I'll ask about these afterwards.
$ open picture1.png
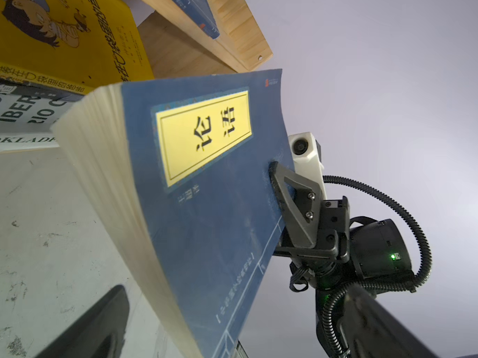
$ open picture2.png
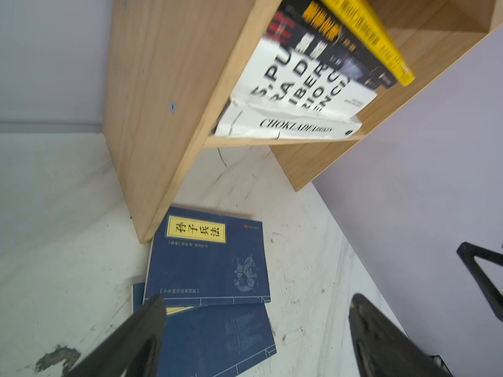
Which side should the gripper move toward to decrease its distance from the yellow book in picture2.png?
right
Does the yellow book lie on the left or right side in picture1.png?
left
